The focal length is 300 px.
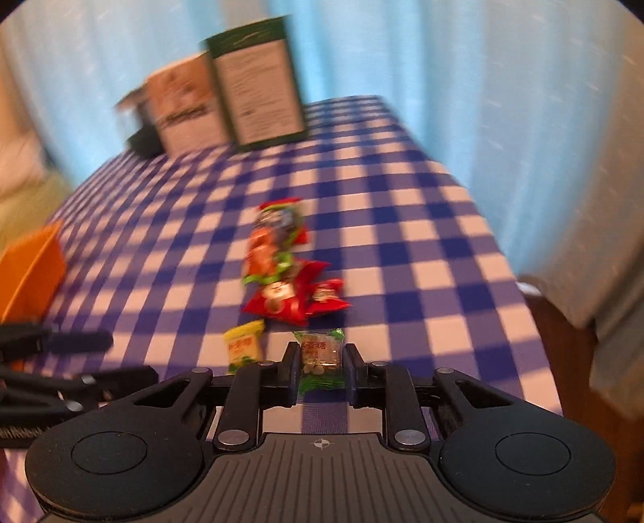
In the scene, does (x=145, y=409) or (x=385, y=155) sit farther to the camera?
(x=385, y=155)

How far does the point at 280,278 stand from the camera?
21.4cm

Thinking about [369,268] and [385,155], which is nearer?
[369,268]

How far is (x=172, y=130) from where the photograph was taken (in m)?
0.49

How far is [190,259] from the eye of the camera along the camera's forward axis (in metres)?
0.30

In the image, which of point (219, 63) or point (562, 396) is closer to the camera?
point (219, 63)

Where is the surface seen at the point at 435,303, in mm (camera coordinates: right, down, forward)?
(85, 19, 214)

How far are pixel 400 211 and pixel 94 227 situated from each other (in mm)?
480

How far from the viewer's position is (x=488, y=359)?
17.5cm

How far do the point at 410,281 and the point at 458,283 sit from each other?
0.130 ft

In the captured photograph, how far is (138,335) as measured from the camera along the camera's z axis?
240 millimetres

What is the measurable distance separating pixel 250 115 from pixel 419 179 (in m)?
0.27

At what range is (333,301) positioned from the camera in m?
0.21

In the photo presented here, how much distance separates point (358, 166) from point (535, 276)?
1022 mm

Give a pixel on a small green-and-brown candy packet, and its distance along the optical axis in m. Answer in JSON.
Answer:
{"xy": [320, 358], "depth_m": 0.135}

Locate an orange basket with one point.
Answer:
(32, 270)

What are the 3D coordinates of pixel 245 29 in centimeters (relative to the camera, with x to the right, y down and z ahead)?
(-10.5, -34.8, 30.3)

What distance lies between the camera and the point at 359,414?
6.71 inches

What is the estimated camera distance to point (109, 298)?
28.1 centimetres
